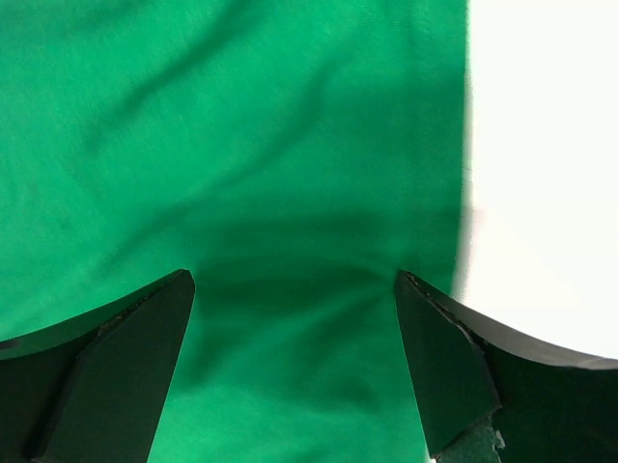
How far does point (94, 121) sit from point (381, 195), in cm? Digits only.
11.4
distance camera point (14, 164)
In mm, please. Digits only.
151
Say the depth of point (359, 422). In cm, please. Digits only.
18.1
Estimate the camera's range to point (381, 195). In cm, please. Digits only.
14.5
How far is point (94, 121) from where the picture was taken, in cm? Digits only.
14.4
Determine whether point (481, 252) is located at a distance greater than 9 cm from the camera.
Yes.
